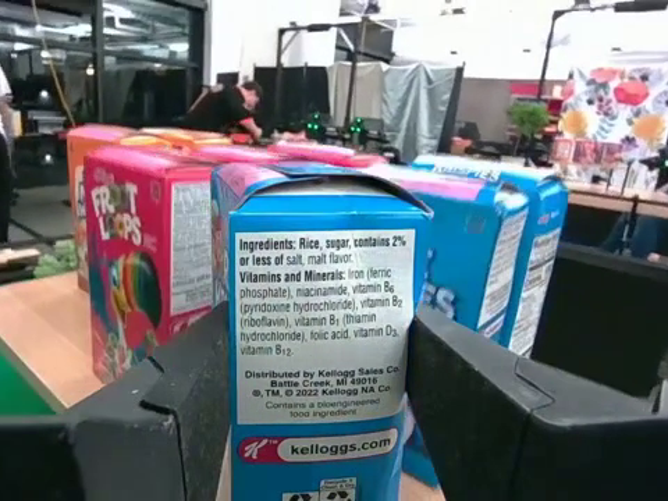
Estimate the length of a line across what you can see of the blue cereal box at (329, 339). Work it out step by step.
True size: about 3.5 cm
Edges: (228, 339), (407, 339)
Size in the image = 407 - 228 = 179 px
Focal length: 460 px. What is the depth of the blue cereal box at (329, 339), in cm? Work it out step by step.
Depth = focal length * true size / size in the image = 460 * 3.5 / 179 = 9.0 cm
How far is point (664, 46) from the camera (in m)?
3.139
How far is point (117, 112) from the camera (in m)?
4.699
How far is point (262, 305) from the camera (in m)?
0.083
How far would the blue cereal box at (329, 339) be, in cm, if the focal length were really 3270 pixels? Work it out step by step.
Depth = focal length * true size / size in the image = 3270 * 3.5 / 179 = 63.9 cm
